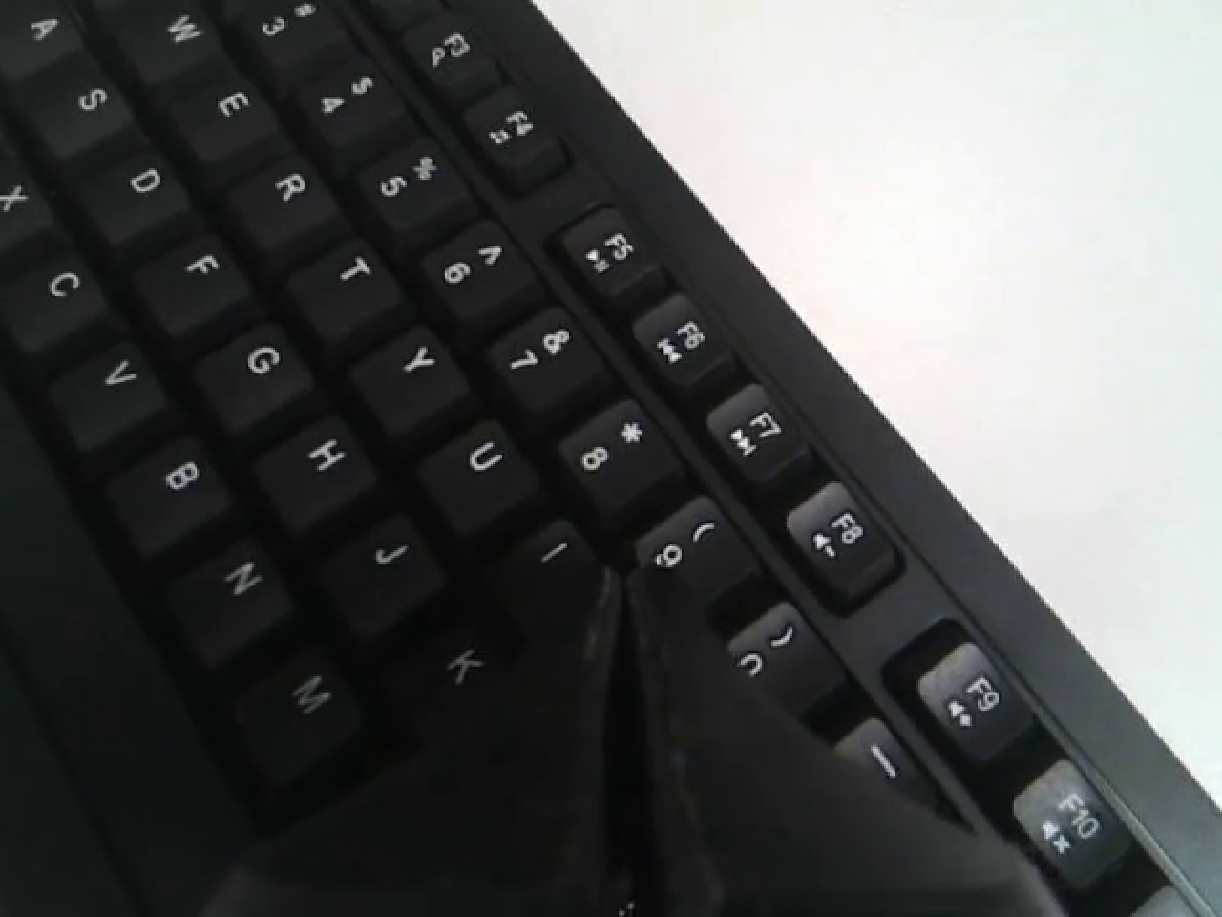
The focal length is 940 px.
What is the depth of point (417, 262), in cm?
15.1
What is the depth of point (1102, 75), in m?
0.198
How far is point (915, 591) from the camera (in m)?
0.139
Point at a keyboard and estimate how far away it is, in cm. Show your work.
Pixel: (358, 348)
Endpoints: (206, 746), (781, 322)
Apparent size = sqrt((781 - 206)^2 + (746 - 322)^2) = 714 px
Physical size: about 10.4 cm
Depth = focal length * physical size / apparent size = 940 * 10.4 / 714 = 13.7 cm
